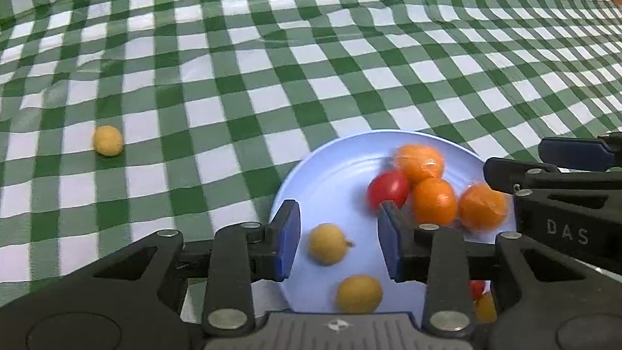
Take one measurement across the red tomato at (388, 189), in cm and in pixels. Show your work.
Actual size ≈ 3.2 cm
Endpoints: (367, 193), (409, 186)
Size in the image = √((409 - 367)² + (193 - 186)²) = 43 px
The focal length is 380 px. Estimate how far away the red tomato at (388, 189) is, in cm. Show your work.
Depth = focal length · actual size / size in the image = 380 · 3.2 / 43 = 28.3 cm
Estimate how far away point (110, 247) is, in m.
0.22
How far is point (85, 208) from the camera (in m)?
0.23
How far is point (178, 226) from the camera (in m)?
0.25
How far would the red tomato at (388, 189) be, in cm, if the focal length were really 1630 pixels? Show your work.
Depth = focal length · actual size / size in the image = 1630 · 3.2 / 43 = 121.3 cm
